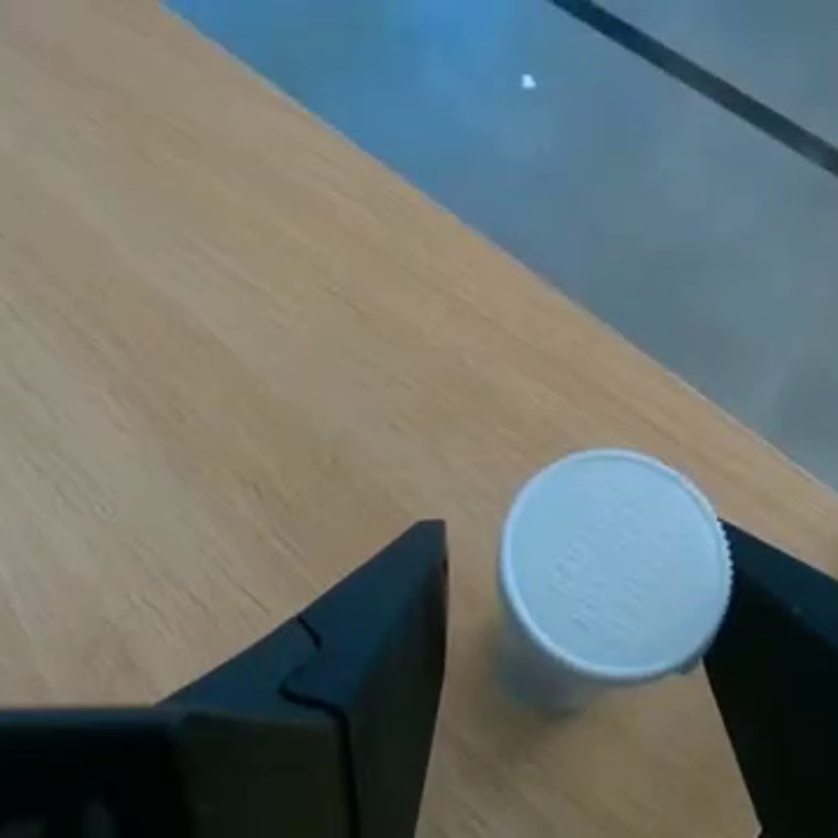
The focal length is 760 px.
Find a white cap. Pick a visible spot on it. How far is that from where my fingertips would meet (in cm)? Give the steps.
Where the fingertips would meet: at (582, 549), depth ≈ 10.9 cm
White cap: at (615, 557), depth ≈ 8.4 cm
Ahead = object depth − fingertip depth = 8.4 − 10.9 = -2.5 cm
Right of the fingertips ≈ 0.1 cm
Down from the fingertips ≈ -0.3 cm
Total distance = √(ahead² + right² + down²) = √((-2.5)² + 0.1² + (-0.3)²) = 2.5 cm
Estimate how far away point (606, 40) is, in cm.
151.3
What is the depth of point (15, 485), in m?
0.144
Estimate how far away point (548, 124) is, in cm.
139.3
